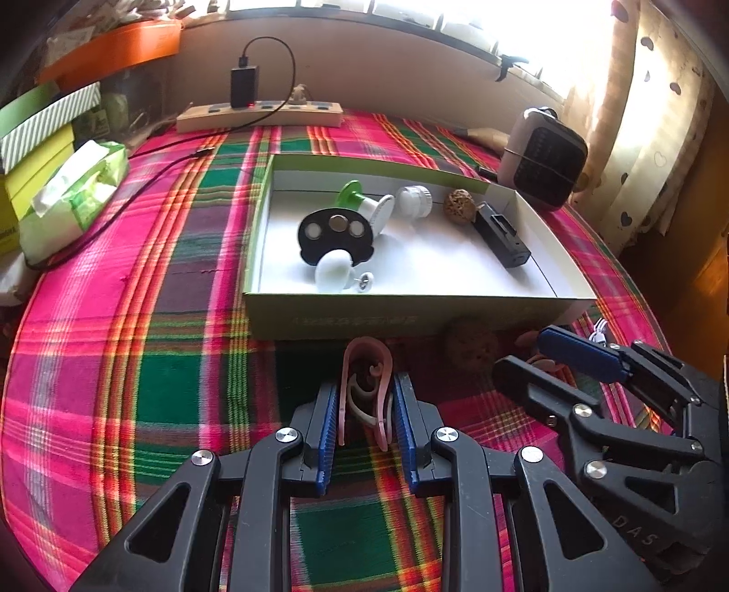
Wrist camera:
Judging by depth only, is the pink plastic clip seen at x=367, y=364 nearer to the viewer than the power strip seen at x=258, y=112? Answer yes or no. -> Yes.
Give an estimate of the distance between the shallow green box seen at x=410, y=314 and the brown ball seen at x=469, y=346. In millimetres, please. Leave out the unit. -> 35
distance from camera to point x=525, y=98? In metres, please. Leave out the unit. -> 0.434
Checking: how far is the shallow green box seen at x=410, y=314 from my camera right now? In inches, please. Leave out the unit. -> 5.1
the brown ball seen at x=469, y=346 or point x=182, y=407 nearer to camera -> point x=182, y=407
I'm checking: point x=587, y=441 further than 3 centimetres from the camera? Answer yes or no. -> Yes.
